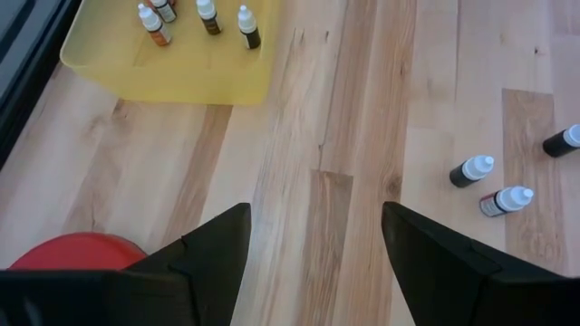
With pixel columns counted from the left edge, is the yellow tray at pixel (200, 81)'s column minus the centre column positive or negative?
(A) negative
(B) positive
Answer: (A)
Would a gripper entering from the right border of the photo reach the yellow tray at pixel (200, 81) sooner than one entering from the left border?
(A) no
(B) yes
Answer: (A)
